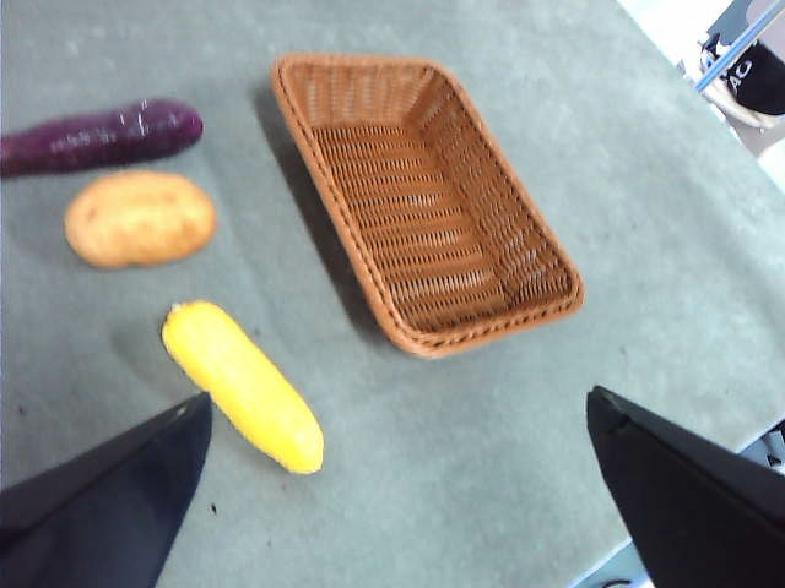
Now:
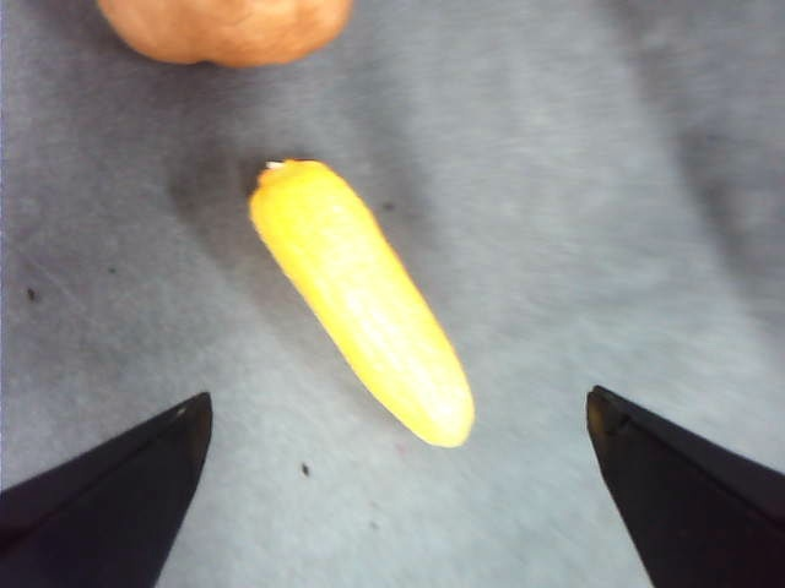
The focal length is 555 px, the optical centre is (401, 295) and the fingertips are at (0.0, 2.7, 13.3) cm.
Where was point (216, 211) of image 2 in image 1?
[141, 348]
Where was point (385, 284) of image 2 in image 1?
[251, 361]
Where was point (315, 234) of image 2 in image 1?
[203, 337]
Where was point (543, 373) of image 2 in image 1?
[380, 425]
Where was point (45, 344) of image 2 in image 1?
[31, 441]
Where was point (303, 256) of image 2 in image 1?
[197, 352]
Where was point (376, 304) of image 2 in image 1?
[246, 373]
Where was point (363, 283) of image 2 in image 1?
[236, 361]
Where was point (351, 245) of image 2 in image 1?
[227, 340]
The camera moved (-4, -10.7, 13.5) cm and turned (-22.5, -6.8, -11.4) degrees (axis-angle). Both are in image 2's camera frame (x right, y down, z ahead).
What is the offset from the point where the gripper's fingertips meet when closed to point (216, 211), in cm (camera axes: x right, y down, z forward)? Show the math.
Match in image 1: (141, 348)
Lens distortion: small
Without the rotation = (141, 348) rotated by (22.5, 6.8, 11.4) degrees = (222, 81)
Shift in y = 81 − 211 = -130 px
Pixels from centre = 81 − 295 = -214 px
Depth = (focal length × move down − pixels from centre × move ahead) / shift = (555 × (-10.7) − (-214) × 13.5) / (-130) = (-5938.5 − (-2889)) / (-130) = -3049.5 / (-130) = 23.5 cm
Right of the camera = (x − centre x) × depth / focal length = (216 − 401) × 23.5 / 555 = -7.8 cm
Down from the camera = (y − centre y) × depth / focal length = (211 − 295) × 23.5 / 555 = -3.6 cm
From the fingertips = (right, down, depth) − fingertips = (-7.8, -3.6, 23.5) − (0.0, 2.7, 13.3) = (-7.8, -6.3, 10.2) cm
Between the fingers? no
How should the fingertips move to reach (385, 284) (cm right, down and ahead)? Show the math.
Match in image 1: (251, 361)
Lens distortion: small
Without the rotation = (251, 361) rotated by (22.5, 6.8, 11.4) degrees = (328, 116)
Shift in y = 116 − 284 = -168 px
Pixels from centre = 116 − 295 = -179 px
Depth = (focal length × move down − pixels from centre × move ahead) / shift = (555 × (-10.7) − (-179) × 13.5) / (-168) = (-5938.5 − (-2416.5)) / (-168) = -3522 / (-168) = 21.0 cm
Right of the camera = (x − centre x) × depth / focal length = (385 − 401) × 21.0 / 555 = -0.6 cm
Down from the camera = (y − centre y) × depth / focal length = (284 − 295) × 21.0 / 555 = -0.4 cm
From the fingertips = (right, down, depth) − fingertips = (-0.6, -0.4, 21.0) − (0.0, 2.7, 13.3) = (-0.6, -3.1, 7.7) cm
Between the fingers? no
